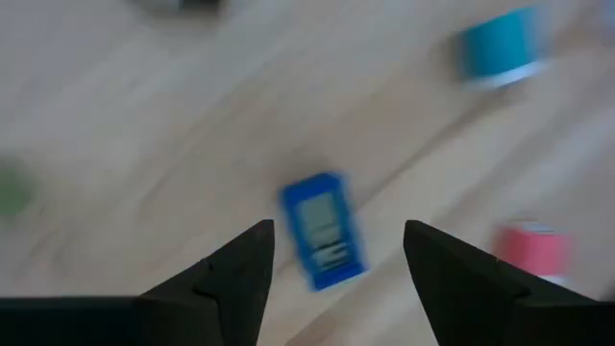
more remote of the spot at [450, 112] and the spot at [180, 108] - the spot at [450, 112]
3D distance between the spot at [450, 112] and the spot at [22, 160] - 8.9 inches
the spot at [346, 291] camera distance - 7.9 inches
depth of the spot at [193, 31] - 5.8 inches
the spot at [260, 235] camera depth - 3.6 inches
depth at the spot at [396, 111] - 7.1 inches
